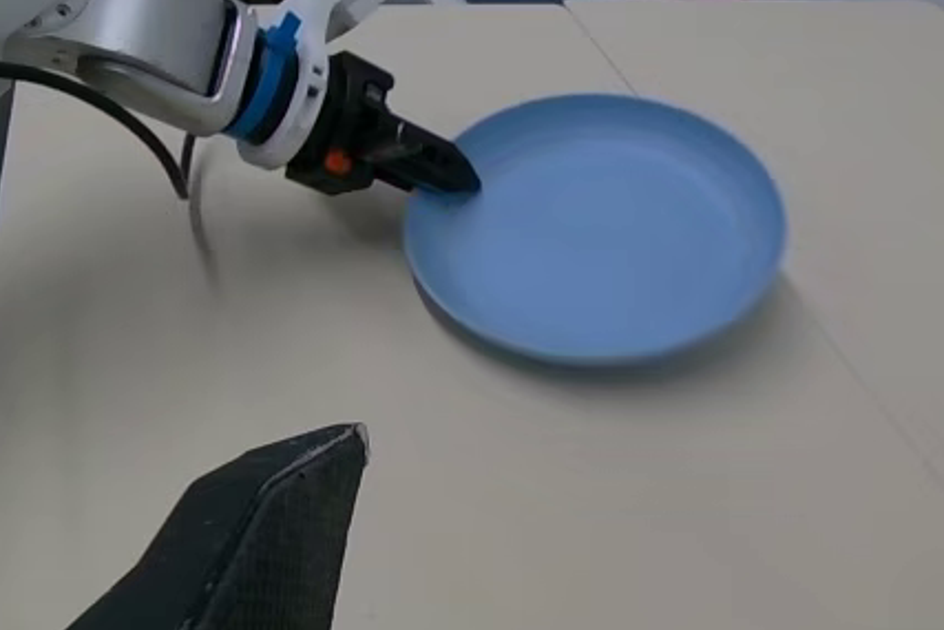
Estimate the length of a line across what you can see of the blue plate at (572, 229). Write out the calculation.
Physical size ≈ 19.7 cm
Opposite edges: (405, 229), (785, 229)
Size in the image = 785 − 405 = 380 px
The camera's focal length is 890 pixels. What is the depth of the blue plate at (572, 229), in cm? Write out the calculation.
Depth = focal length × physical size ÷ size in the image = 890 × 19.7 ÷ 380 = 46.1 cm
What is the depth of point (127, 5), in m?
0.342
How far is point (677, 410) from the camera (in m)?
0.414
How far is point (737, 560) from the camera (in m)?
0.359
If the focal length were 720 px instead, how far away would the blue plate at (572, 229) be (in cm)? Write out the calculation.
Depth = focal length × physical size ÷ size in the image = 720 × 19.7 ÷ 380 = 37.3 cm
